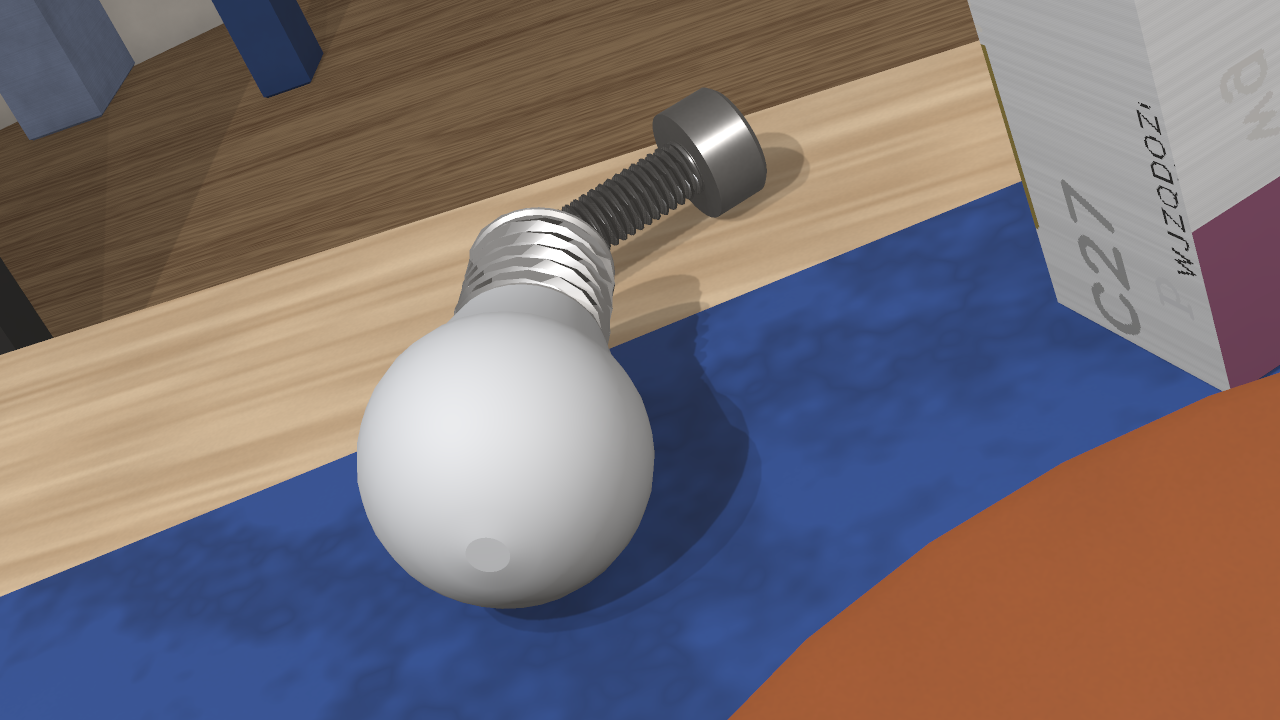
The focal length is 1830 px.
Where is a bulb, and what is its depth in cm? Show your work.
Pixel: (511, 426)
Edges: (357, 445), (632, 384)
Span in the image = √((632 - 357)² + (445 - 384)²) = 282 px
Real span ≈ 4.0 cm
Depth = focal length × real span / span in the image = 1830 × 4.0 / 282 = 26.0 cm
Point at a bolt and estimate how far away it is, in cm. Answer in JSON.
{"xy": [681, 167], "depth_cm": 34.5}
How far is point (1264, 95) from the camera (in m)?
0.237
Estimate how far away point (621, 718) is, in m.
0.249
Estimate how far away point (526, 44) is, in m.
2.197
